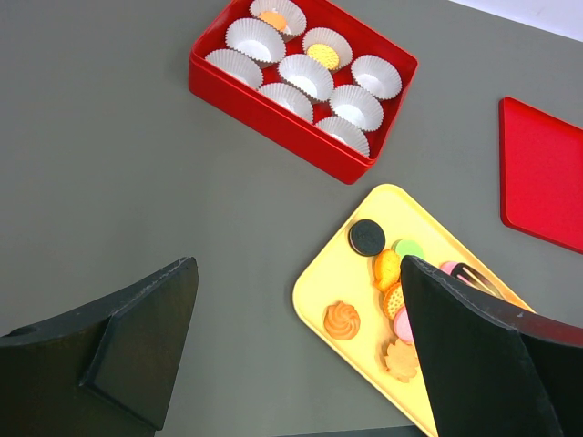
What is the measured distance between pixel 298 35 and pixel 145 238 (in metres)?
0.352

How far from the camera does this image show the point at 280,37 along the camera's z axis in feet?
1.556

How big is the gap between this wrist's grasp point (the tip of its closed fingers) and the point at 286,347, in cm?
25.2

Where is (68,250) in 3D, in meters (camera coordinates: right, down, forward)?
(-0.221, 0.031, 0.343)

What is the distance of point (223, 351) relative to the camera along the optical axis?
35.4cm

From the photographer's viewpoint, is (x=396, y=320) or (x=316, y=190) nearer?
(x=396, y=320)

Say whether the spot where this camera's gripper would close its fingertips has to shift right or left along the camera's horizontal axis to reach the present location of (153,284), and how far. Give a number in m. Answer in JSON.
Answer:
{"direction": "left", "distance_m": 0.046}

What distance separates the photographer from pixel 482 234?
0.503 m

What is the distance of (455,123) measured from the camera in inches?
22.09

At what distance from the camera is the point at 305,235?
421mm

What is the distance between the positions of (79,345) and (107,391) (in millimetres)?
17

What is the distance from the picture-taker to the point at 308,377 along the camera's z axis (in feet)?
1.215

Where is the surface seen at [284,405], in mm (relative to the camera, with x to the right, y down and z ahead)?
(-12, 187, 355)

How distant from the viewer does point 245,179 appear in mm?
422

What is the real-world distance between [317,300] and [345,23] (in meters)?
0.379

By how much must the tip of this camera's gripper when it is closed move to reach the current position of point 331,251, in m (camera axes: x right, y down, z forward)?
(0.040, 0.019, 0.272)

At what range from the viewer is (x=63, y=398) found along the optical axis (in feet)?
0.224

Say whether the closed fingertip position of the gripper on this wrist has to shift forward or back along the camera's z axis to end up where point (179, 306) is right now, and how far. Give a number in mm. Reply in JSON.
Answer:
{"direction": "back", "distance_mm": 21}

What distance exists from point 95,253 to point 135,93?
7.67 inches

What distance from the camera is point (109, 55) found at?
1.388 ft

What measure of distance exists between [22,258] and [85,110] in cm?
17.1

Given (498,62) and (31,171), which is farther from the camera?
(498,62)

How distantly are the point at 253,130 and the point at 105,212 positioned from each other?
0.196 metres

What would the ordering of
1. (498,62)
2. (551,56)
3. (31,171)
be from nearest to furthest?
(31,171), (498,62), (551,56)

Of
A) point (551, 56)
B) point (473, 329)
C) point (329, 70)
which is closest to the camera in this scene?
point (473, 329)

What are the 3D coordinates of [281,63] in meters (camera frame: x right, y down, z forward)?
(-0.020, -0.203, 0.462)
